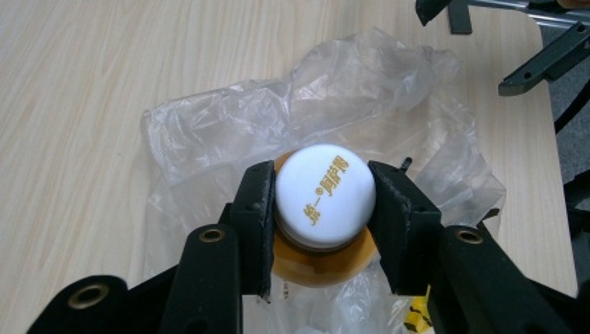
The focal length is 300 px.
Teleop here, how wide is the white cap so I can set the jaws?
a) 0.9 centimeters b) 5.5 centimeters c) 1.6 centimeters d) 3.0 centimeters
d
How far off is the white cap from whoever took this picture?
a) 6.0 centimeters b) 9.1 centimeters
b
